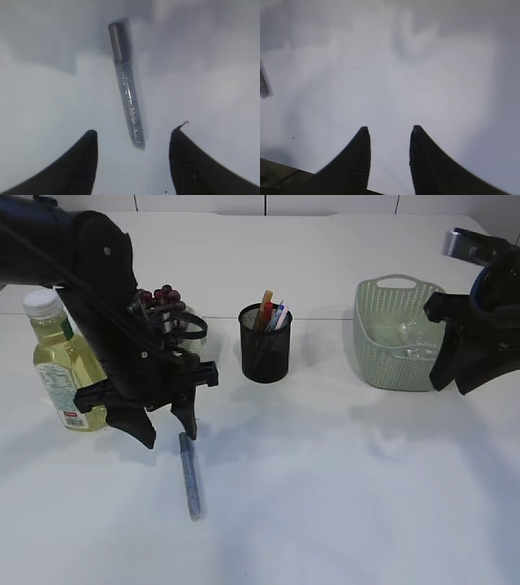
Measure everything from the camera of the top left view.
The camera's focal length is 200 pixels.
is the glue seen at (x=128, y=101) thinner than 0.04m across Yes
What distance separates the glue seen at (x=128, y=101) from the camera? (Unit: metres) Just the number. 0.188
